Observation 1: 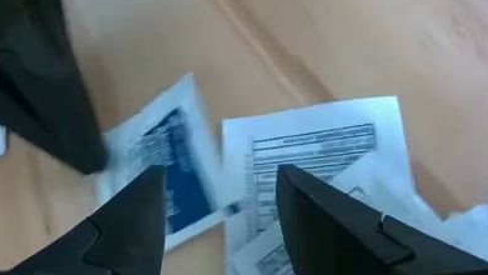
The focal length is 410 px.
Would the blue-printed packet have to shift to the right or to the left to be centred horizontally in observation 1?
right
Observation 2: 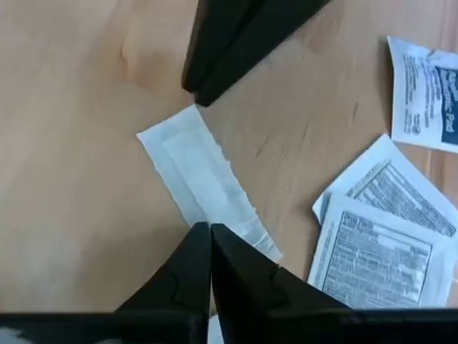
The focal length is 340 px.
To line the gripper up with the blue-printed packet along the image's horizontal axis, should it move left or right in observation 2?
right
